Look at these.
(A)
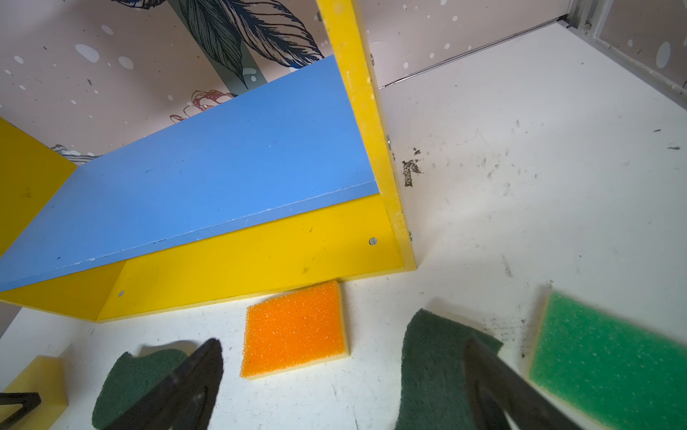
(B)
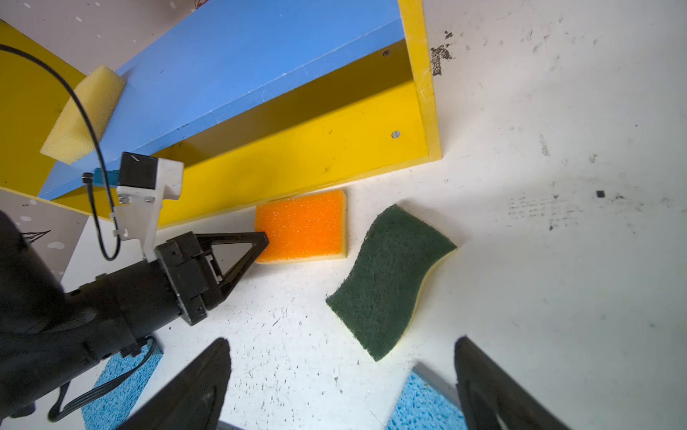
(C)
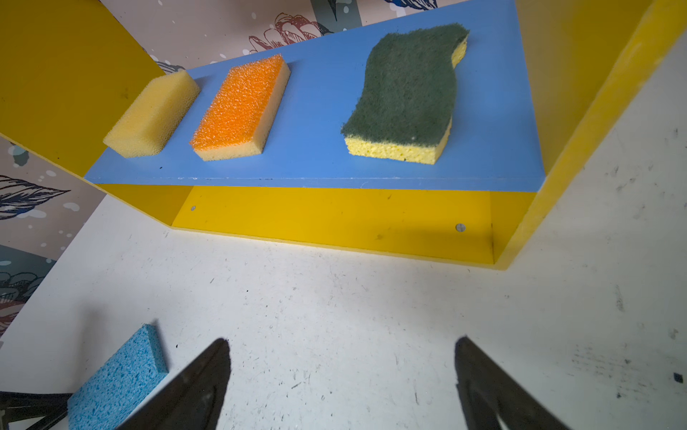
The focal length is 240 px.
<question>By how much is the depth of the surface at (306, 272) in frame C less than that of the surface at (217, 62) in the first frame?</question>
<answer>0.167 m</answer>
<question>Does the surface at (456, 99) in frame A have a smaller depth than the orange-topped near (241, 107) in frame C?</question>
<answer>No</answer>
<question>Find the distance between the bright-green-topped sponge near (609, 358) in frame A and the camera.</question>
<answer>Roughly 0.165 m</answer>
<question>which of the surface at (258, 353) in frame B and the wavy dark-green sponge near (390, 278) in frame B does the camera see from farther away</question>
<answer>The surface at (258, 353) in frame B</answer>
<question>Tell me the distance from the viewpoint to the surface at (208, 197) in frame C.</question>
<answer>Roughly 0.429 m</answer>
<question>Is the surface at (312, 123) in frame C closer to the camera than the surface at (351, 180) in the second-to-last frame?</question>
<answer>Yes</answer>
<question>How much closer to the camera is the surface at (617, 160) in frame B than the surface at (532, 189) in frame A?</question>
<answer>0.078 m</answer>
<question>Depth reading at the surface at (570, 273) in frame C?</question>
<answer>Roughly 0.227 m</answer>
